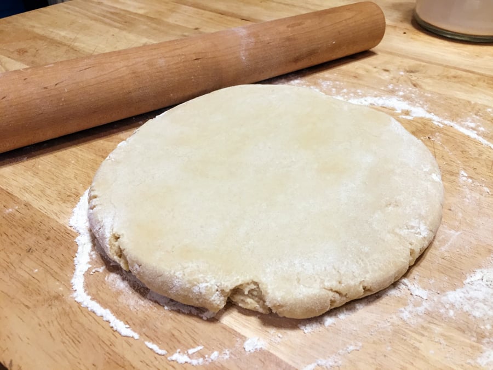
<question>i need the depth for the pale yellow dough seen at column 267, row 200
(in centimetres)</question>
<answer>Approximately 39.7 cm.</answer>
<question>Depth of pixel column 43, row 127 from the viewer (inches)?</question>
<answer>Pixel column 43, row 127 sits about 18.6 in away.</answer>
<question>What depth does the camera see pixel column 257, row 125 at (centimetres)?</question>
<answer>Approximately 45.6 cm.</answer>
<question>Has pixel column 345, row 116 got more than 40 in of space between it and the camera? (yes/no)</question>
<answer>No</answer>
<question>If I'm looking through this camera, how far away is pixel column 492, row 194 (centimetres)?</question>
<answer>It's 44.0 cm away.</answer>
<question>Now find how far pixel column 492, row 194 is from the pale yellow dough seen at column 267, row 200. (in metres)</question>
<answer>roughly 0.160 m</answer>
